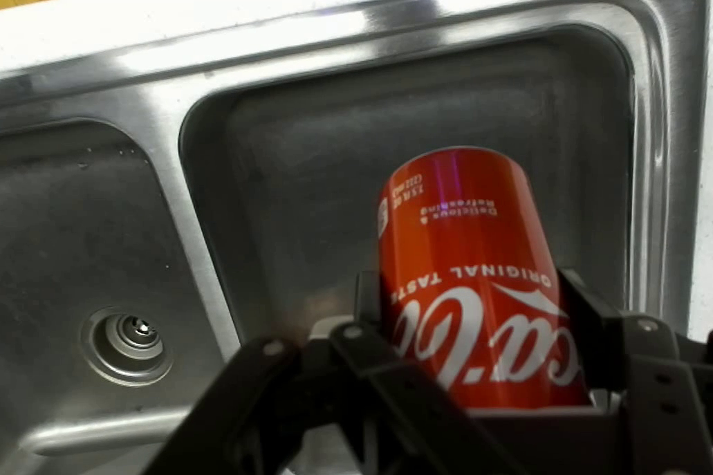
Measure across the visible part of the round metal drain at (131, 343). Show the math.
Actual span ≈ 9.6 cm
Opposite edges: (90, 365), (157, 330)
Span in pixels = sqrt((157 - 90)^2 + (365 - 330)^2) = 76 px
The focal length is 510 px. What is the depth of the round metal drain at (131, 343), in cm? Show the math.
Distance from the camera = focal length * actual span / span in pixels = 510 * 9.6 / 76 = 64.4 cm
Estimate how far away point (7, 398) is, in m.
0.653
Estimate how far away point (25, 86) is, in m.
0.371
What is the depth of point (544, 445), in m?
0.090
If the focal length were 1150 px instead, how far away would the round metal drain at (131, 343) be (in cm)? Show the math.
Distance from the camera = focal length * actual span / span in pixels = 1150 * 9.6 / 76 = 145.3 cm
